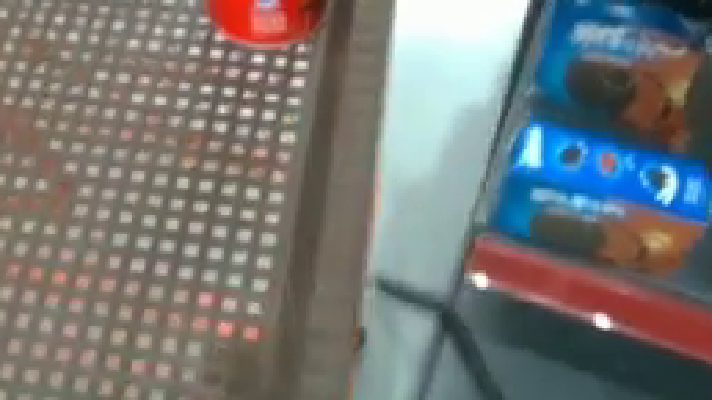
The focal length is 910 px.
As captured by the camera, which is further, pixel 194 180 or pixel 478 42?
pixel 478 42

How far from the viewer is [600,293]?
71.6 cm

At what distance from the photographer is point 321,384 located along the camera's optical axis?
0.979ft

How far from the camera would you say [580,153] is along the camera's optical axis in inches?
25.74

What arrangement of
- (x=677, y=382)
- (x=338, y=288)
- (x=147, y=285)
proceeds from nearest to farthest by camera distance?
1. (x=338, y=288)
2. (x=147, y=285)
3. (x=677, y=382)

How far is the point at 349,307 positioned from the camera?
0.31 metres

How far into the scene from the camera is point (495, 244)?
0.72 meters

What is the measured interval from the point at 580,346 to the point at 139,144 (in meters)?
0.82

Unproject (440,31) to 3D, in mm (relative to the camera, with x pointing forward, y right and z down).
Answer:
(1498, 137, -280)

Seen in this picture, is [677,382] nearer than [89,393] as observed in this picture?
No

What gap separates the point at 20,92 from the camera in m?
0.44

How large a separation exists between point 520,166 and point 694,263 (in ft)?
0.53

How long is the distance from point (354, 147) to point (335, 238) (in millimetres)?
38

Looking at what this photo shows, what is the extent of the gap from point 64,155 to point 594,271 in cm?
43.3

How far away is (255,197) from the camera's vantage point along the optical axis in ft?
1.35

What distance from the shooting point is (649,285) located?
699 mm

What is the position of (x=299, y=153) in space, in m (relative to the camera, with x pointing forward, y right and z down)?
(0.424, -0.027, -0.022)

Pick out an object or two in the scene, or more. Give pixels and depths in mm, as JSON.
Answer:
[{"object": "blue pack", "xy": [614, 158], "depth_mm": 652}]
